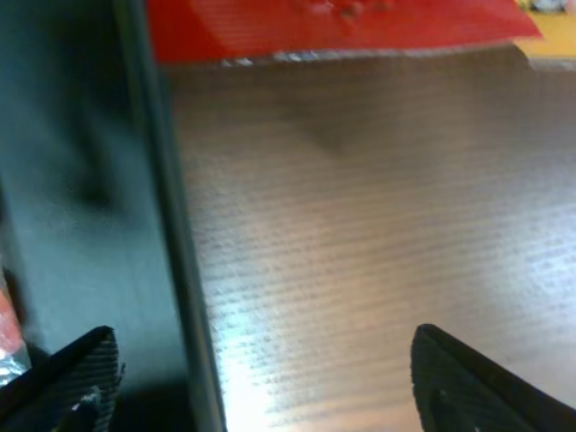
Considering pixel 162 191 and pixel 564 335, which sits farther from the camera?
pixel 564 335

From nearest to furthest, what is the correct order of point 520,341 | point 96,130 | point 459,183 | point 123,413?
1. point 96,130
2. point 123,413
3. point 459,183
4. point 520,341

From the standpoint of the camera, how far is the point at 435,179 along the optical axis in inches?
6.54

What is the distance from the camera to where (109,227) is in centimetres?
12.5

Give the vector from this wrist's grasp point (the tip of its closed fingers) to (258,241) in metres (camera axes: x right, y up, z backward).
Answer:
(-0.004, 0.024, -0.054)

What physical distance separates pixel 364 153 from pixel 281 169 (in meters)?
0.034

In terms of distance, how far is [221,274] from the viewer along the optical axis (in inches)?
5.80

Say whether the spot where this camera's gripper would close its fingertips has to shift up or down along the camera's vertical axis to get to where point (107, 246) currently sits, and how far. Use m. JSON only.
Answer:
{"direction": "up", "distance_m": 0.024}

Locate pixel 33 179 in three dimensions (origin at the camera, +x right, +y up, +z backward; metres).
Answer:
(-0.078, 0.011, -0.113)

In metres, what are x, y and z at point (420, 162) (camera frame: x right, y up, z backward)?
(0.053, 0.022, -0.162)

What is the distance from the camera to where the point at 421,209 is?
169 millimetres

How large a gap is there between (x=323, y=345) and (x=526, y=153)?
0.402ft

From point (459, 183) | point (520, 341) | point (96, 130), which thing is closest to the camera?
point (96, 130)

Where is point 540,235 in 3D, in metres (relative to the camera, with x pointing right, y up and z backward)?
(0.121, -0.010, -0.195)

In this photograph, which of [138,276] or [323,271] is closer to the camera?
[138,276]

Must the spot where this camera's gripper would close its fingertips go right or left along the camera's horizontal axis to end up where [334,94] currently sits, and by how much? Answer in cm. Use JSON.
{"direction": "right", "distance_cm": 2.4}

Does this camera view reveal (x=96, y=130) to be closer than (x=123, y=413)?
Yes

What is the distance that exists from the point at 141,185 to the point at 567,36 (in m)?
0.156

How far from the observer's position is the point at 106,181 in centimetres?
12.1

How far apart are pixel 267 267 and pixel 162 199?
49 mm

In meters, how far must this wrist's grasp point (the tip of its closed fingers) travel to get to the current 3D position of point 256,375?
0.079

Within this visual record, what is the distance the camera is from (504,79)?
0.163m

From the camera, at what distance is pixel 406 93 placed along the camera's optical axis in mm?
150

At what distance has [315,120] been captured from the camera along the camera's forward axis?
0.142m

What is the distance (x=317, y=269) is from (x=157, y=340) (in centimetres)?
6.8

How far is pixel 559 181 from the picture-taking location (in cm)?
18.9

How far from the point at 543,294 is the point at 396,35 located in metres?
0.159
